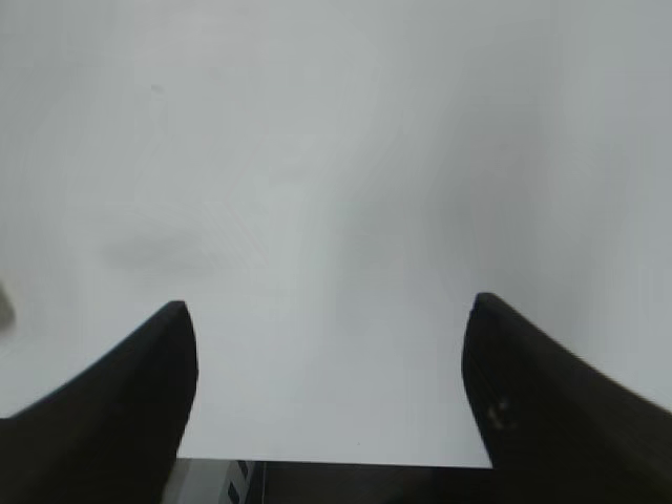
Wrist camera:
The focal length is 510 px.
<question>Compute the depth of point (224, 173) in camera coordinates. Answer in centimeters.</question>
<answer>That's 26.5 cm.</answer>
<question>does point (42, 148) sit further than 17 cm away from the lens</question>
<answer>yes</answer>
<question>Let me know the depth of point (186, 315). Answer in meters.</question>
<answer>Roughly 0.110 m.</answer>
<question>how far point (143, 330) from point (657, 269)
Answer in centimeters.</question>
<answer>The distance is about 29.0 cm.</answer>
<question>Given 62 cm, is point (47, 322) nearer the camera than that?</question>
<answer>yes</answer>
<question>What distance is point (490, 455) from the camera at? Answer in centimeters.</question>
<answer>Looks like 10.9 cm.</answer>
